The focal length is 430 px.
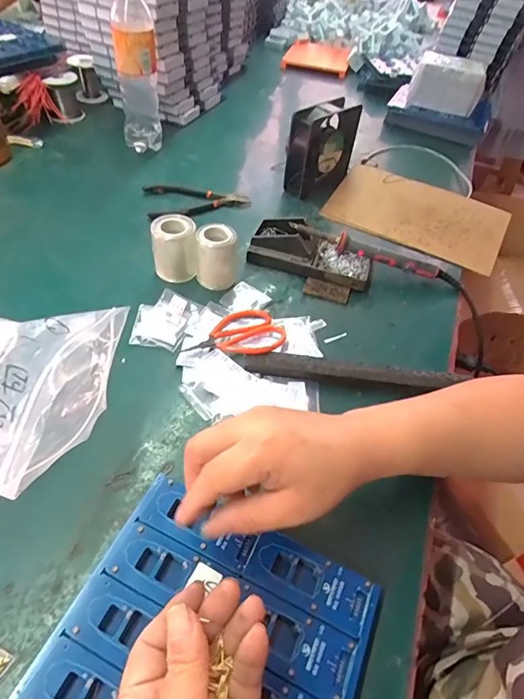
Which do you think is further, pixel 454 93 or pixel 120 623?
pixel 454 93

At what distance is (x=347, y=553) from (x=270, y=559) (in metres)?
0.070

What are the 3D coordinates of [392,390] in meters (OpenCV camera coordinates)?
(0.134, 0.042, 0.440)

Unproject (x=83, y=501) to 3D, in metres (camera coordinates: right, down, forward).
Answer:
(-0.148, 0.126, 0.354)

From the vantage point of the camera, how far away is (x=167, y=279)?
53.8 cm

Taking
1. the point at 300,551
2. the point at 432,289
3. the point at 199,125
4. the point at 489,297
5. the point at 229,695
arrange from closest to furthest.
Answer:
the point at 229,695 < the point at 300,551 < the point at 432,289 < the point at 199,125 < the point at 489,297

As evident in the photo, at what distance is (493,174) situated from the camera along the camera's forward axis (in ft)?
6.113

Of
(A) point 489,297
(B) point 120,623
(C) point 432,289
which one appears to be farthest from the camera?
(A) point 489,297

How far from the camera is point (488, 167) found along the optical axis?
1.942 metres

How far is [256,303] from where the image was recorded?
1.716ft

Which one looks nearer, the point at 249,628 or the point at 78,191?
the point at 249,628

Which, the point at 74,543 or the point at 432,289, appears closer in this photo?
the point at 74,543

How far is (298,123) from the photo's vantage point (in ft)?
2.030

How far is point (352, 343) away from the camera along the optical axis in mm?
489

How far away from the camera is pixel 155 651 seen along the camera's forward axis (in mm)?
243

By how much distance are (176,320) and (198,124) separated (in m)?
0.545

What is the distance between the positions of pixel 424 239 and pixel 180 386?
419mm

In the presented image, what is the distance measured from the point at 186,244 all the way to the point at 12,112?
1.533 feet

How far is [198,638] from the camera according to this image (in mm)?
238

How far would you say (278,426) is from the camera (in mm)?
274

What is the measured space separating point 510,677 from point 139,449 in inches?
12.11

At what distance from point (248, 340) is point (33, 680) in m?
0.327

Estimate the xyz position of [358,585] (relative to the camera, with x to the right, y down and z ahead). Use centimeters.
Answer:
(7.1, 17.5, 31.7)
